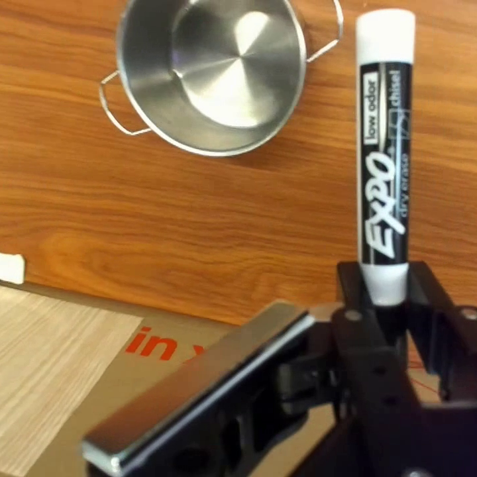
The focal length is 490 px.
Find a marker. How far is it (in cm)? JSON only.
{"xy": [385, 25], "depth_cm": 14.2}
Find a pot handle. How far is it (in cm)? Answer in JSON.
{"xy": [103, 83], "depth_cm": 32.1}
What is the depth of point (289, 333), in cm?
12.0
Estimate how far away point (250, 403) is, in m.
0.109
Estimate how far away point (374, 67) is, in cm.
14.6
